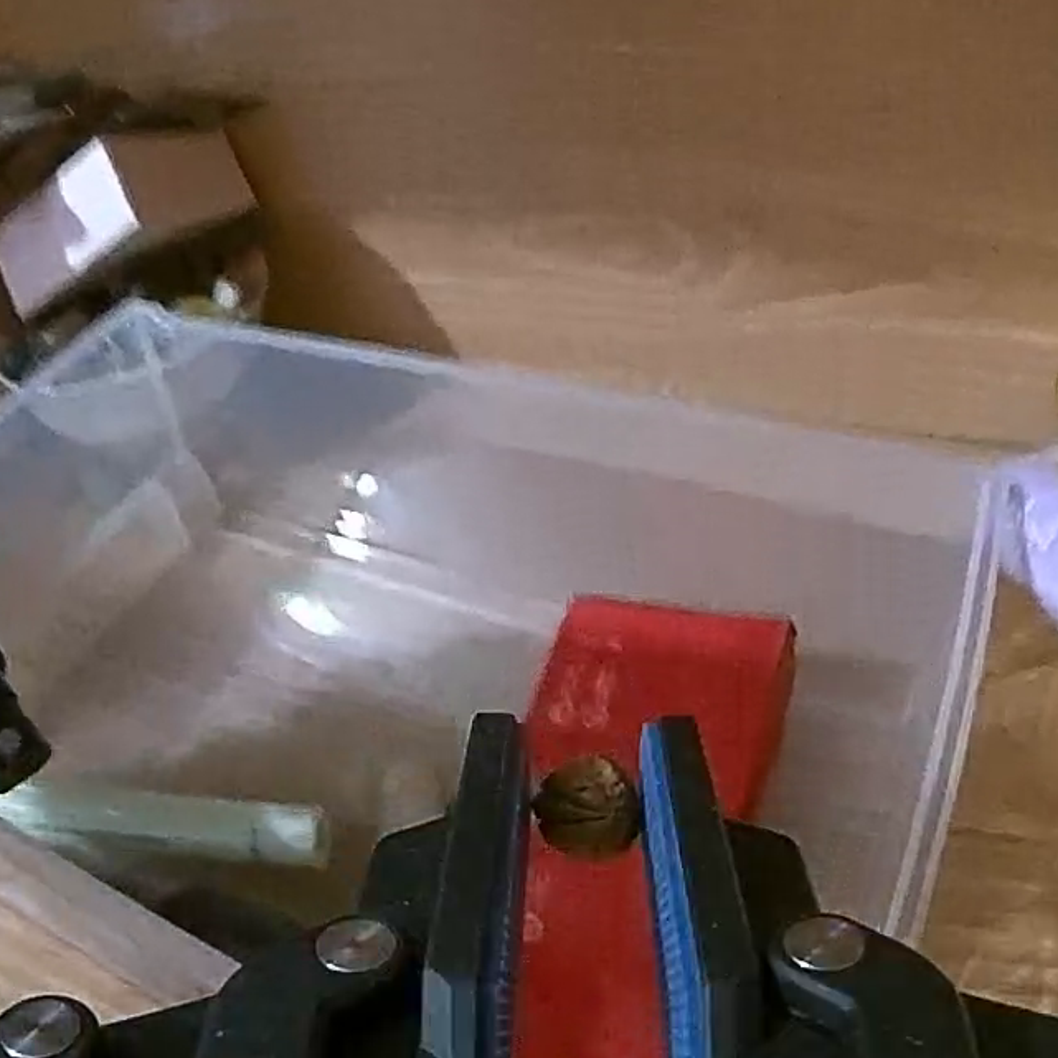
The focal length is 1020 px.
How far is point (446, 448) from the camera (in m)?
0.27
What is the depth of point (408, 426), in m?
0.27
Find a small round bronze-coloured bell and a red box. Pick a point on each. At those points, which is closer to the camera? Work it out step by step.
Small round bronze-coloured bell: at (583, 802), depth ≈ 11.5 cm
Red box: at (674, 684), depth ≈ 22.9 cm
Comparison: 11.5 < 22.9
Closer to the camera: small round bronze-coloured bell
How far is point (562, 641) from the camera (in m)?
0.24
